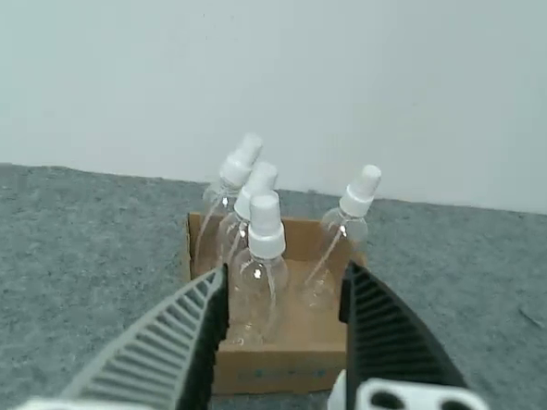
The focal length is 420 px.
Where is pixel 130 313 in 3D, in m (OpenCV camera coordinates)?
(-0.122, 0.092, 0.356)

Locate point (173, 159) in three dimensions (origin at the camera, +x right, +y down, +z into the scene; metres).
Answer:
(-0.126, -0.057, 0.527)

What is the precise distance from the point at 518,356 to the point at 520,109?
12.77 inches

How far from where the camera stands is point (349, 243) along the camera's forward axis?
1.238 feet

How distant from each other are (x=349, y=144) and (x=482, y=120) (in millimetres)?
180

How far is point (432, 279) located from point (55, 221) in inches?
16.10

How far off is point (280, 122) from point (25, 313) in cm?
33.3

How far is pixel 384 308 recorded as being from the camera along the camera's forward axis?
107 millimetres

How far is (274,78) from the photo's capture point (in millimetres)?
485

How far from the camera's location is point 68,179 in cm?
50.3

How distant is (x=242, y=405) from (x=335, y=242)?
16.1 cm

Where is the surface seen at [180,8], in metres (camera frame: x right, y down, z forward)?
(-0.096, -0.202, 0.433)

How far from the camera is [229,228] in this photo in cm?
31.9

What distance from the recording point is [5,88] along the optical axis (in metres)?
0.457

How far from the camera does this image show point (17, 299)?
1.132 feet

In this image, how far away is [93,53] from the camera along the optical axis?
1.472ft

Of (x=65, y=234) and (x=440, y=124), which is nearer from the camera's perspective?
(x=65, y=234)

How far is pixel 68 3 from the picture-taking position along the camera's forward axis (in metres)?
0.419
